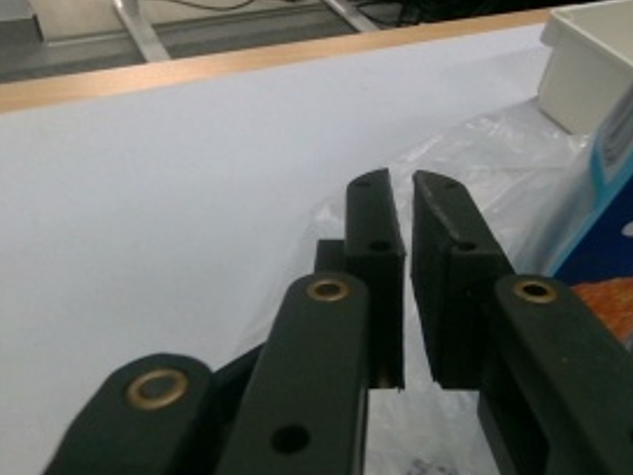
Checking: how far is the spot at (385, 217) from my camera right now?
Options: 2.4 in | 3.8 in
3.8 in
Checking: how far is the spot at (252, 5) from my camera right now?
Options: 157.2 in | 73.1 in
73.1 in
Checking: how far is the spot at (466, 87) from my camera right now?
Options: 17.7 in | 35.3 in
17.7 in
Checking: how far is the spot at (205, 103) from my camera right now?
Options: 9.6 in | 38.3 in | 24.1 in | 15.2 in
15.2 in
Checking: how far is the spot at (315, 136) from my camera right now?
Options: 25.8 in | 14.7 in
14.7 in
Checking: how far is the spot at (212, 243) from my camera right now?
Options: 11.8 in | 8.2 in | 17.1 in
11.8 in
